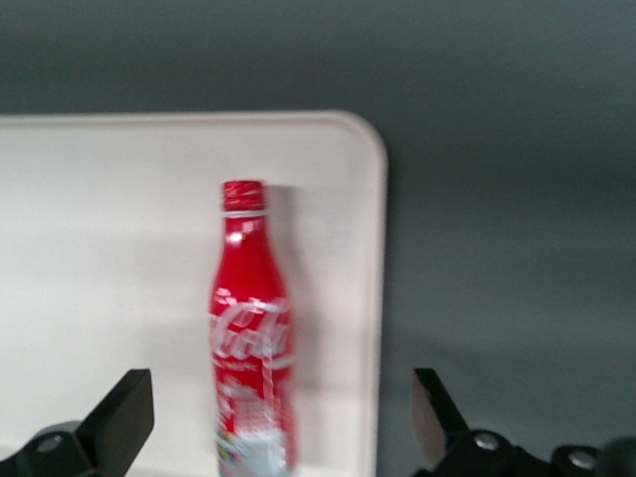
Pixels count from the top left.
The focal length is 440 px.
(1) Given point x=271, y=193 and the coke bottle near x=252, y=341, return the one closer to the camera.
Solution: The coke bottle near x=252, y=341.
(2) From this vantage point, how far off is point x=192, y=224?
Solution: 31.6 cm.
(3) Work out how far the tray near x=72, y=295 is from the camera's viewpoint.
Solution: 33.6 cm.
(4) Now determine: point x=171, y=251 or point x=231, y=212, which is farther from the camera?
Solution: Point x=171, y=251.
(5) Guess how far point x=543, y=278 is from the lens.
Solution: 28.4 cm.
